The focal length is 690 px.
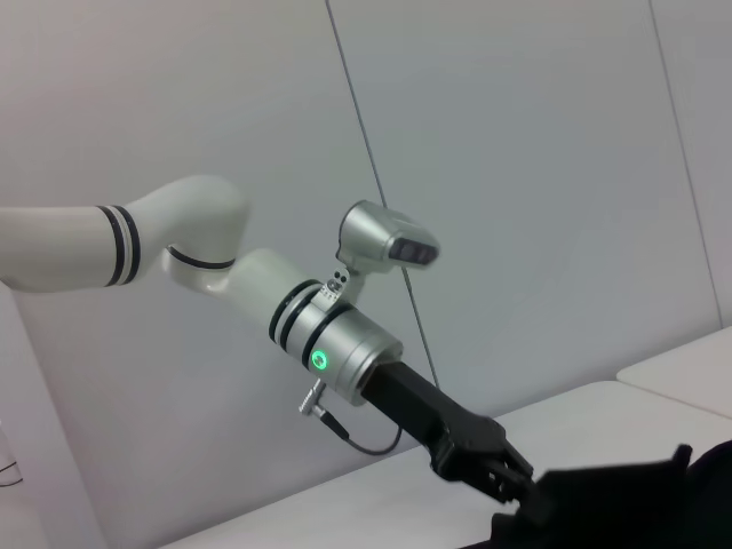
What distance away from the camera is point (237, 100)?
726 mm

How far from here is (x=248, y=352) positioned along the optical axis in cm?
75.6

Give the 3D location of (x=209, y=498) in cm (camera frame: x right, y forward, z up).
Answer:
(-17.7, 76.0, -24.1)

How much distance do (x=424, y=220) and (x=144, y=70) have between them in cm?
33.3

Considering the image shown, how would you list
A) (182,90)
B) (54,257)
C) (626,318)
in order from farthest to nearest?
(626,318)
(182,90)
(54,257)

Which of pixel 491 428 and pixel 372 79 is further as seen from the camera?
pixel 372 79

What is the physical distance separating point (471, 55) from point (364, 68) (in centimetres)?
12.5

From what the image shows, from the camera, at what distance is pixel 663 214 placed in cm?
85.8

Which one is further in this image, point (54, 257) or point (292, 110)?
point (292, 110)

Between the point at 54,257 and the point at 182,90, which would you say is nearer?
the point at 54,257

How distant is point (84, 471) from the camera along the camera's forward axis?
2.398 feet

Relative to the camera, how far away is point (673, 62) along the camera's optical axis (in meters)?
0.842

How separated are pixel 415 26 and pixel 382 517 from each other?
0.514 metres

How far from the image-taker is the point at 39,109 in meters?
0.684

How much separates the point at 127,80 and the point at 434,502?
0.511 metres

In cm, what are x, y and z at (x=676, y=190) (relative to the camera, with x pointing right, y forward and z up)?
(37.3, 85.8, 10.6)

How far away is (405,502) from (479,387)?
0.645 feet

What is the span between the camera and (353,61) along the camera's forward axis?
752mm

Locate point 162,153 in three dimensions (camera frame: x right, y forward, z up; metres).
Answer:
(-0.215, 0.715, 0.126)

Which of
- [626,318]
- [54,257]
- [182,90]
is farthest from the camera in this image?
[626,318]

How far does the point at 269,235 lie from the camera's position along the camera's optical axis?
0.749 m

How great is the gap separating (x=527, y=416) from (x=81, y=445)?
0.484m

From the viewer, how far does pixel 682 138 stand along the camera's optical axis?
0.854 metres
